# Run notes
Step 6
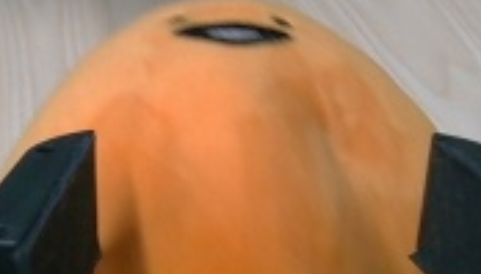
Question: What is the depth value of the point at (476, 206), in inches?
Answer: Roughly 3.5 inches from the viewpoint.

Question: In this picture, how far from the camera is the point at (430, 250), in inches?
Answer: Roughly 4.0 inches.

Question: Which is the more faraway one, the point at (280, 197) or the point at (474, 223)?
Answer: the point at (280, 197)

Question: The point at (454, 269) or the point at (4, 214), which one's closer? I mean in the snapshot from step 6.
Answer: Going with the point at (4, 214).

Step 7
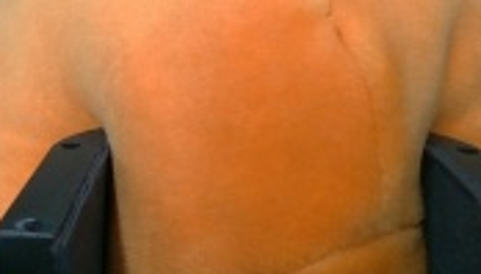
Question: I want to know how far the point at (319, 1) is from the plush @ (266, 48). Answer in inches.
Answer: I'd say 0.4 inches.

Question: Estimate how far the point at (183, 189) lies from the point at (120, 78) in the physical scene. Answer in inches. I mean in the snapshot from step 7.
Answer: Around 0.7 inches, point to point.

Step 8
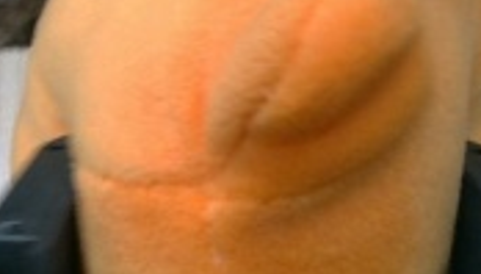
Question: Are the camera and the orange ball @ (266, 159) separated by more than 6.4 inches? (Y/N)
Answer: N

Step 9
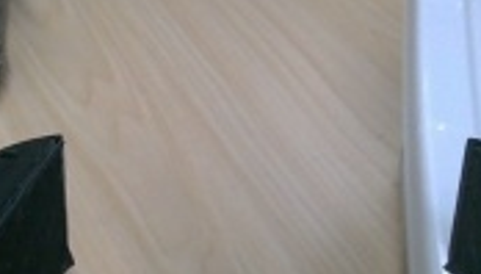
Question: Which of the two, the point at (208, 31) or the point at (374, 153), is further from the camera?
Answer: The point at (208, 31) is farther.

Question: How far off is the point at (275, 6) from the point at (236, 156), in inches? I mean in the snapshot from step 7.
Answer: 0.8 inches

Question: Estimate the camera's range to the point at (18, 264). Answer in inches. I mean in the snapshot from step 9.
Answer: 3.0 inches from the camera.

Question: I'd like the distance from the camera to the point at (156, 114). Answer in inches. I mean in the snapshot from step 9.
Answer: Roughly 13.9 inches.

